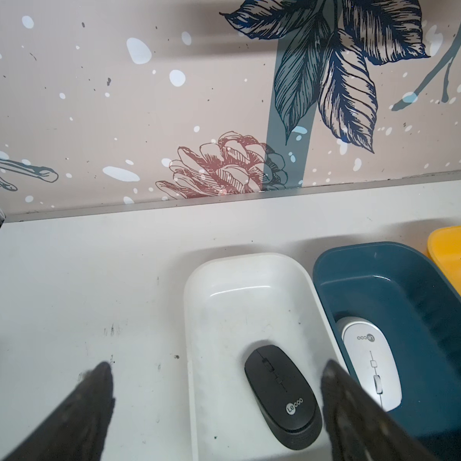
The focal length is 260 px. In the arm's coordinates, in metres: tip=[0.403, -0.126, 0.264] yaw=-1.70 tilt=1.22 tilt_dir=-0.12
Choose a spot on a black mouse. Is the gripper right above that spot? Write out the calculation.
Black mouse: at (282, 391)
Spot straight below the gripper: (217, 445)
Gap right in the image ~ 0.071 m
Gap up in the image ~ 0.041 m
Image right, in the arm's axes = (cos(yaw), sin(yaw)) = (cos(-1.70), sin(-1.70)) = (-0.129, -0.992)
Image up, in the arm's axes = (-sin(yaw), cos(yaw)) = (0.992, -0.129)
Move = gap right * image right + gap up * image up = 0.071 * (-0.129, -0.992) + 0.041 * (0.992, -0.129) = (0.032, -0.076) m
New position = tip + move = (0.403, -0.126) + (0.032, -0.076) = (0.435, -0.202) m
Distance to move = sqrt(0.032**2 + (-0.076)**2) = 0.082 m
Lined up (within 0.02 m)? 0.082 >= 0.02, so no
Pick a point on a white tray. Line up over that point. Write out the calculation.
White tray: at (252, 301)
Spot straight below the gripper: (217, 445)
Gap right in the image ~ 0.051 m
Gap up in the image ~ 0.154 m
Image right, in the arm's axes = (cos(yaw), sin(yaw)) = (cos(-1.70), sin(-1.70)) = (-0.129, -0.992)
Image up, in the arm's axes = (-sin(yaw), cos(yaw)) = (0.992, -0.129)
Move = gap right * image right + gap up * image up = 0.051 * (-0.129, -0.992) + 0.154 * (0.992, -0.129) = (0.146, -0.070) m
New position = tip + move = (0.403, -0.126) + (0.146, -0.070) = (0.549, -0.196) m
Distance to move = sqrt(0.146**2 + (-0.070)**2) = 0.162 m
Already lined up (within 0.02 m)? 0.162 >= 0.02, so no
